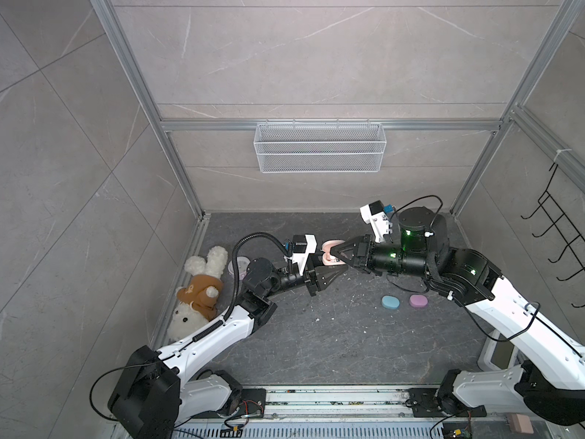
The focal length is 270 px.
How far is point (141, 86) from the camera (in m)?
0.825
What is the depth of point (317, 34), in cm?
74.2
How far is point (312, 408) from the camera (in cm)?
74.5
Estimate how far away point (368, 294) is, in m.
0.967
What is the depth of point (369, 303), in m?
0.943
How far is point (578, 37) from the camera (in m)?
0.696
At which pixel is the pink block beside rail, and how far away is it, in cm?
(518, 423), 70.1 cm
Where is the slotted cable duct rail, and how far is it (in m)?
(339, 414), 0.741 m
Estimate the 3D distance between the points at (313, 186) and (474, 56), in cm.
68.0
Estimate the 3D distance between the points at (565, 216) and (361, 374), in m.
0.711
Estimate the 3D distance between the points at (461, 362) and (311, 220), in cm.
75.1
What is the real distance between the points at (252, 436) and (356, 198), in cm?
93.0
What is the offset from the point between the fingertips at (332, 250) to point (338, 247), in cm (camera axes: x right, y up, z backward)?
1.1, 0.9, 1.7
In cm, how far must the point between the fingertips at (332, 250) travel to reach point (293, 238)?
8.8
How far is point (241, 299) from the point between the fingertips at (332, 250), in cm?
23.0
